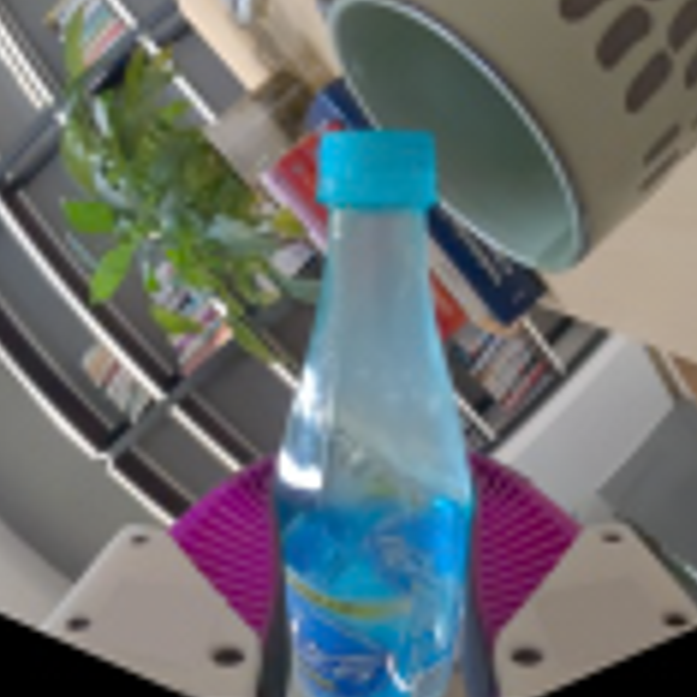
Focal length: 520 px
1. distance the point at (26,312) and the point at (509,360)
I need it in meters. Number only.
2.1
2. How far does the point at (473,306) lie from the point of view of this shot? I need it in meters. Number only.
0.4
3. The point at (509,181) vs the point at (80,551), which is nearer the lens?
point at (509,181)
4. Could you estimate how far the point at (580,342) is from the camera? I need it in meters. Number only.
2.2
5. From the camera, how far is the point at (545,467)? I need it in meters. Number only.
2.2
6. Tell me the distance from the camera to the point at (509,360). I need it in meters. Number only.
2.2
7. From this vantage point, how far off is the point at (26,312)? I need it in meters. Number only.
1.9
